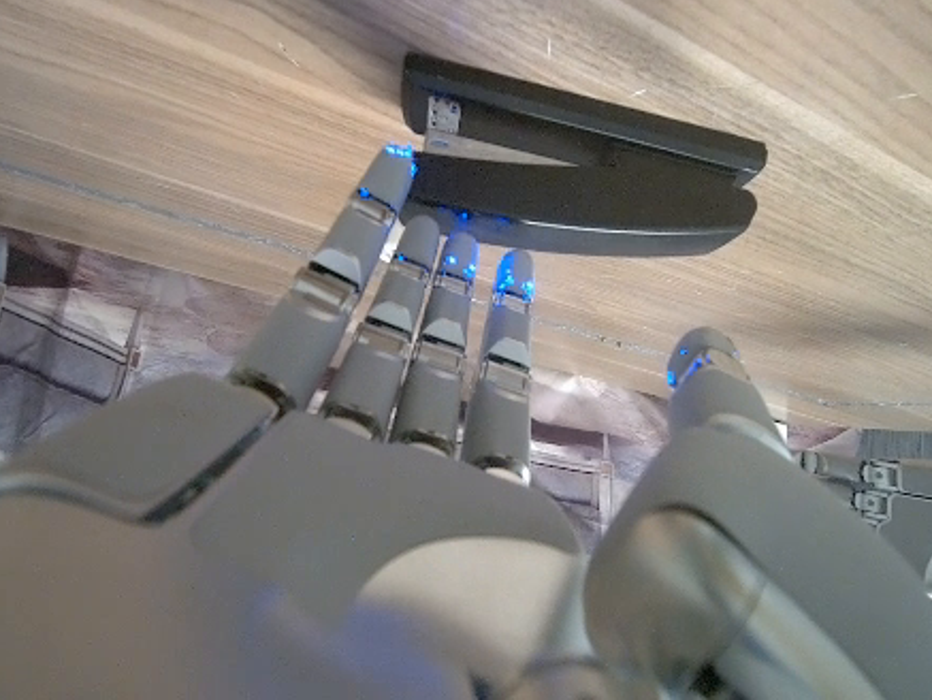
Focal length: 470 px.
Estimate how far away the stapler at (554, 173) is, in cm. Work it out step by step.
Actual size ≈ 13.5 cm
Endpoints: (424, 140), (749, 224)
Apparent size = √((749 − 424)² + (224 − 140)²) = 336 px
Distance from the camera = focal length × actual size / apparent size = 470 × 13.5 / 336 = 18.9 cm
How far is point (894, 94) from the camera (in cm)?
16.1
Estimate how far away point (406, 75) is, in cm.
18.2
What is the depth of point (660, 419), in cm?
91.6
